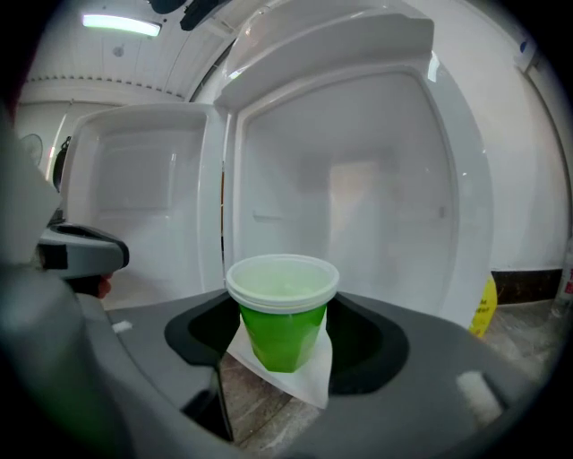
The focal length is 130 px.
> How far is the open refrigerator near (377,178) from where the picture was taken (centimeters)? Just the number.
20.3
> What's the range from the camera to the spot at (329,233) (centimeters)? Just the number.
25.2
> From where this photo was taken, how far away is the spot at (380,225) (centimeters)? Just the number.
20.2
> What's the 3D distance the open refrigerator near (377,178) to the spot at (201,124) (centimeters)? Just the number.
29.8
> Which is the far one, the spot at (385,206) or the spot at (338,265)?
spot at (338,265)
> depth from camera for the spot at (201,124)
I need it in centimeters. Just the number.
15.7
